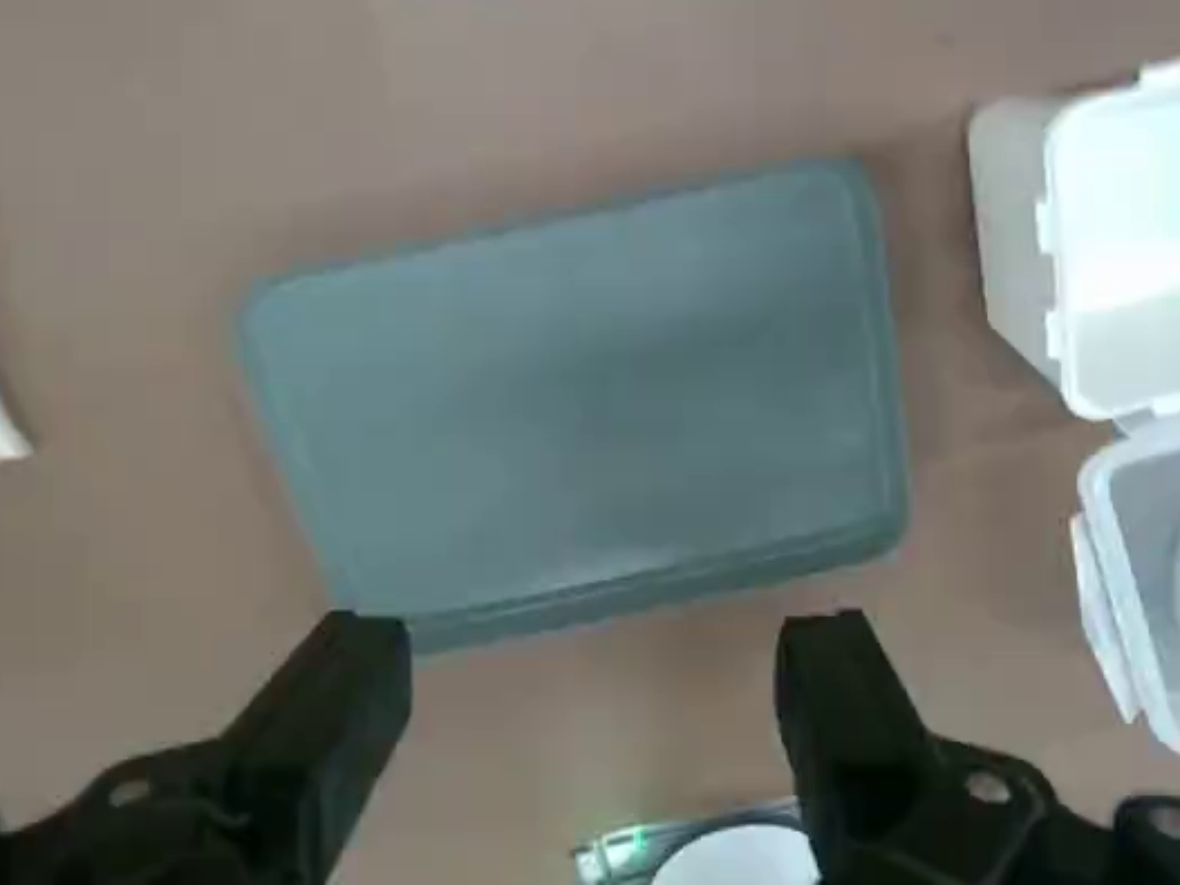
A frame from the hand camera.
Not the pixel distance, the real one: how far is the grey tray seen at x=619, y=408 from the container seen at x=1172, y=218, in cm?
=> roughly 33 cm
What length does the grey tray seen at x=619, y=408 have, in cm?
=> roughly 35 cm
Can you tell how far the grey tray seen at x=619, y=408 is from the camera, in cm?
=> roughly 49 cm
